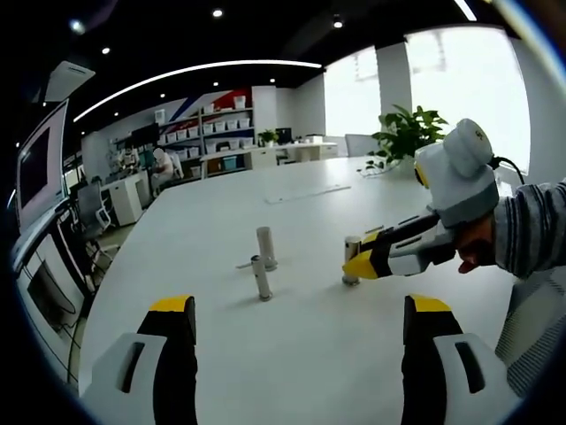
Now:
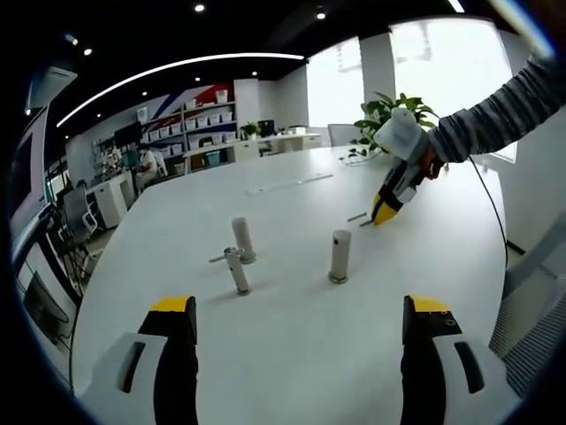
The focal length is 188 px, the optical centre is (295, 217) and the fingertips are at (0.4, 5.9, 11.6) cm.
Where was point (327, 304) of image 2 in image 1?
[340, 310]
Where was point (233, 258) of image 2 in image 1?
[259, 265]
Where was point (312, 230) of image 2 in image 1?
[330, 240]
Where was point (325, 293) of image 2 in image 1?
[338, 300]
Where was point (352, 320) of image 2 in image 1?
[362, 324]
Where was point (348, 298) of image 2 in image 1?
[360, 305]
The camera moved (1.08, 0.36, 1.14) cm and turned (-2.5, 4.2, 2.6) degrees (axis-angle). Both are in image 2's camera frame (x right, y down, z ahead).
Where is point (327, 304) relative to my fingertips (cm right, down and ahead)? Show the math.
Match in image 1: (340, 310)
Lens distortion: too large to triangulate
Estimated depth ~ 18.7 cm
Right of the camera ~ 3.5 cm
Down from the camera ~ 9.5 cm
Offset = (right, down, depth) - fingertips = (3.5, 9.5, 18.7) - (0.4, 5.9, 11.6) = (3.1, 3.6, 7.1) cm
Is that point where the fingertips would close? no
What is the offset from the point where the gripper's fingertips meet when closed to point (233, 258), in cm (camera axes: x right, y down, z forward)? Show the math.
Match in image 1: (259, 265)
Lens distortion: too large to triangulate
Estimated depth ~ 18.1 cm
Right of the camera ~ -6.3 cm
Down from the camera ~ 4.2 cm
Offset = (right, down, depth) - fingertips = (-6.3, 4.2, 18.1) - (0.4, 5.9, 11.6) = (-6.7, -1.7, 6.5) cm
Is that point where the fingertips would close? no
